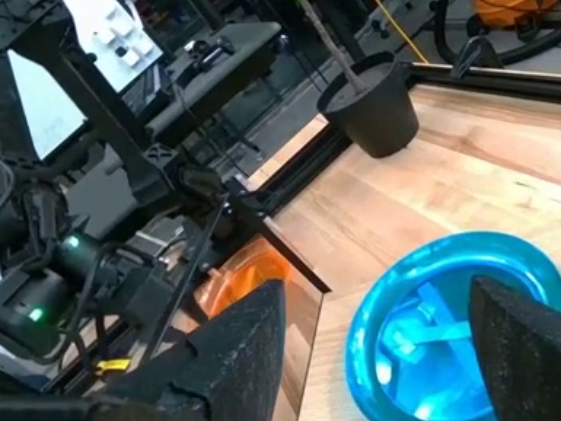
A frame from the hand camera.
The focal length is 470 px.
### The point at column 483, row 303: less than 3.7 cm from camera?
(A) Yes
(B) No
B

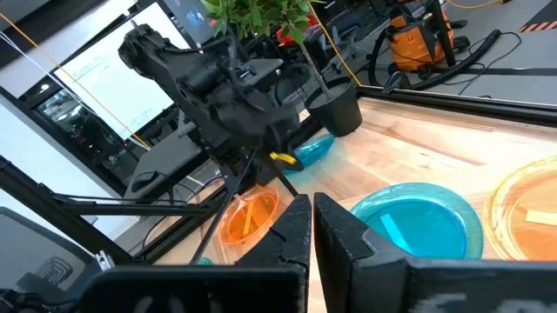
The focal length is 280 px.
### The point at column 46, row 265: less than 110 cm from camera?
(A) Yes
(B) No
B

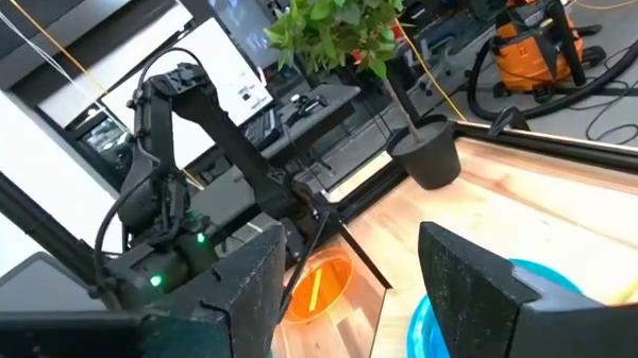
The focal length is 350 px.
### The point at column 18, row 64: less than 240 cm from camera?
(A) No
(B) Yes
A

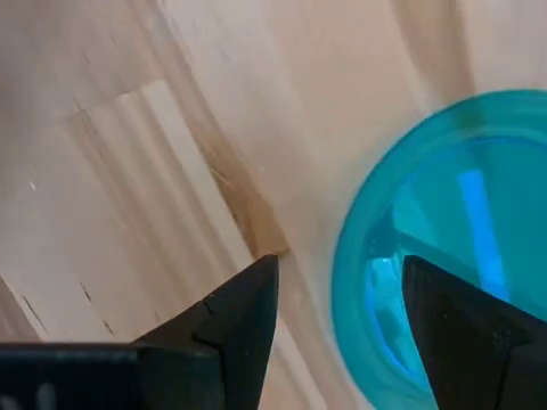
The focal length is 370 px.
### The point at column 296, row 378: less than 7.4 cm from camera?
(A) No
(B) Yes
A

